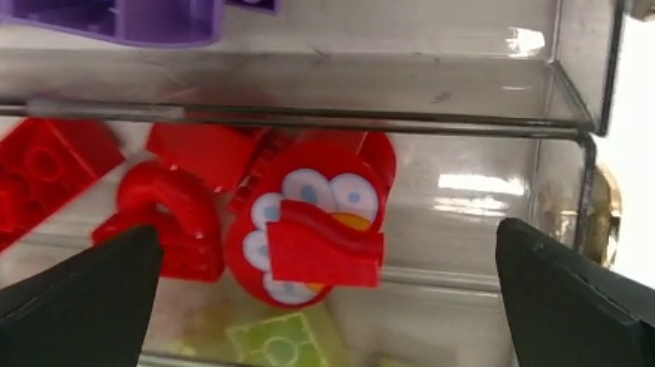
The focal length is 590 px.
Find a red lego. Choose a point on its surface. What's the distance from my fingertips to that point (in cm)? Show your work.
Where the fingertips would meet: pixel (326, 234), depth ≈ 14.9 cm
Red lego: pixel (48, 160), depth ≈ 21.1 cm
Forward = object depth - fingertip depth = 21.1 - 14.9 = 6.2 cm
Right of the fingertips ≈ -10.2 cm
Down from the fingertips ≈ -1.8 cm
Straight-line distance = √(forward² + right² + down²) = √(6.2² + (-10.2)² + (-1.8)²) = 12.1 cm
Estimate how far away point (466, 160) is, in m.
0.205
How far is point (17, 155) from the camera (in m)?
0.210
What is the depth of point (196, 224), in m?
0.211
